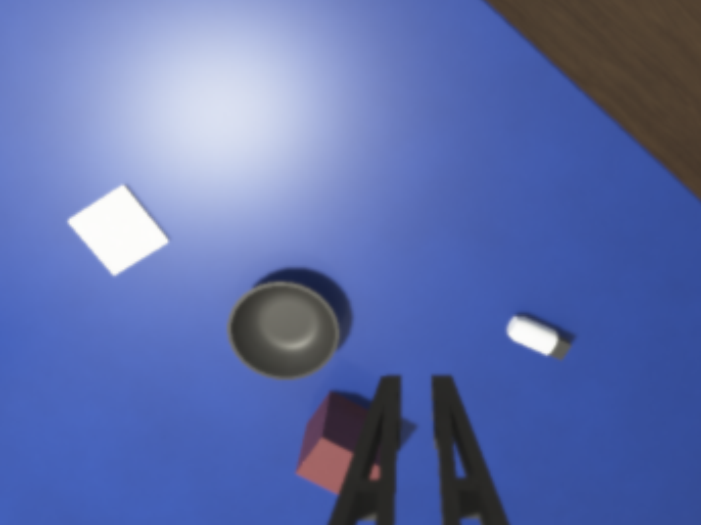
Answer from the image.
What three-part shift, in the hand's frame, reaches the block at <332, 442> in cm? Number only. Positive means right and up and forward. -6.0, -23.1, 25.4
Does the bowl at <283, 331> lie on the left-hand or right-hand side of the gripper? left
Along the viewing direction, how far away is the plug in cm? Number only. 45.1
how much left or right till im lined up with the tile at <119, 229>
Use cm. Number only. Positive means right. -21.5
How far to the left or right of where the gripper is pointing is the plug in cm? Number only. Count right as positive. 9.5
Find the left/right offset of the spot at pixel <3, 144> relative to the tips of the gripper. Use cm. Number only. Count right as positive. -28.8
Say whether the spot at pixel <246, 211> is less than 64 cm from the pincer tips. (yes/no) Yes
